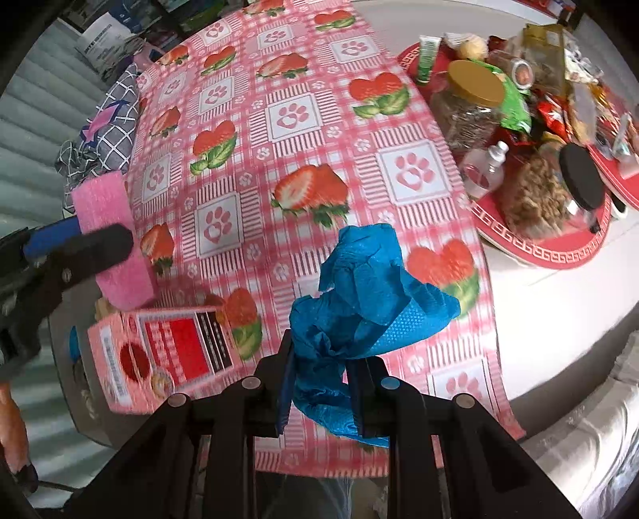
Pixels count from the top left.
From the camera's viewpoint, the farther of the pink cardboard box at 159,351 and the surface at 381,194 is the surface at 381,194.
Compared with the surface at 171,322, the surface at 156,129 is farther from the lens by 6.2 in.
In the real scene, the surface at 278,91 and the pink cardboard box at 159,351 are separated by 14.2 in, point to point.
